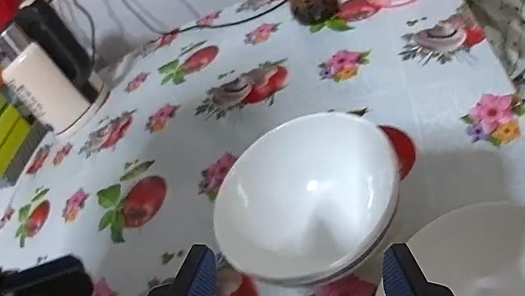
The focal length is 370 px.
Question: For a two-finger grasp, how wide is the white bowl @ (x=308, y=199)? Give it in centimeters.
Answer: 11.0 cm

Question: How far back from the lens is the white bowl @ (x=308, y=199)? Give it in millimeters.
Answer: 243 mm

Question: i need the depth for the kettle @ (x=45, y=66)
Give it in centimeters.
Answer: 50.0 cm

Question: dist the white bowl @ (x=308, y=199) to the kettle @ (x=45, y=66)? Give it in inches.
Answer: 20.8 in

